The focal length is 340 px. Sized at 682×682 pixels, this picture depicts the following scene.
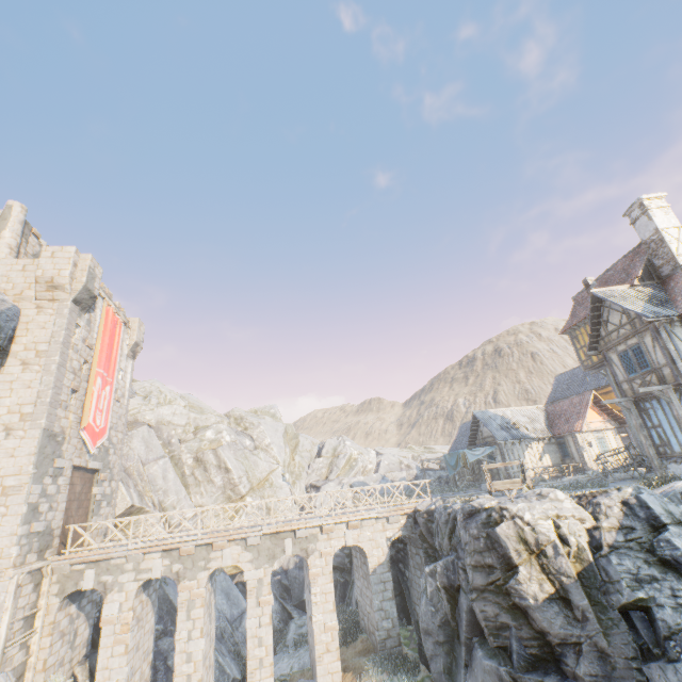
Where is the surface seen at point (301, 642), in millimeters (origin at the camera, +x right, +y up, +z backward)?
(-2439, -18374, -20812)

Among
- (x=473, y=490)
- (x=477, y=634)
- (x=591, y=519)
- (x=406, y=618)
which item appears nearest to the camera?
(x=591, y=519)

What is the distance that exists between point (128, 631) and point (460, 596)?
46.2 ft

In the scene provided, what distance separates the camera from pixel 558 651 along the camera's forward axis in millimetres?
9914

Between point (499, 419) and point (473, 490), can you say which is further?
point (499, 419)

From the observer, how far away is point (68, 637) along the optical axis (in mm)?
15438

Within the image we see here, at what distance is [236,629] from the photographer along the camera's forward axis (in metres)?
22.8

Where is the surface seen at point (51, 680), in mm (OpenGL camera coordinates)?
(-11480, -13468, -13531)

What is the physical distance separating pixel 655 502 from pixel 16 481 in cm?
2334

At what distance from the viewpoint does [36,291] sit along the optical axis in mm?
17203

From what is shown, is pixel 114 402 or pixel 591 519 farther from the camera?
pixel 114 402

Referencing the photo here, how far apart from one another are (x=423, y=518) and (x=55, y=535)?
17.4m

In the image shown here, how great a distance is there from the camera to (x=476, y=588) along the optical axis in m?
12.2

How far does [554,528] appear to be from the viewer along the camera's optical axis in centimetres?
1091

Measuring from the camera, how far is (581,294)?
84.0ft

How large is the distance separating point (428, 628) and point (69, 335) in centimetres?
2158

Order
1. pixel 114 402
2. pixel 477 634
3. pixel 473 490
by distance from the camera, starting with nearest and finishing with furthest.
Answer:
pixel 477 634
pixel 114 402
pixel 473 490

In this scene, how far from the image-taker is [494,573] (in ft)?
38.5

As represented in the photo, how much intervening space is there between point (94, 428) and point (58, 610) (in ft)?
26.5

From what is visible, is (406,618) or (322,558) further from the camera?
(406,618)

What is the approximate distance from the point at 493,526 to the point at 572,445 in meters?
20.8

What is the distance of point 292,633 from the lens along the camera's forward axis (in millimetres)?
22469

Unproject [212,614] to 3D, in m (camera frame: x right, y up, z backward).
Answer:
(-6.63, -14.10, -17.59)
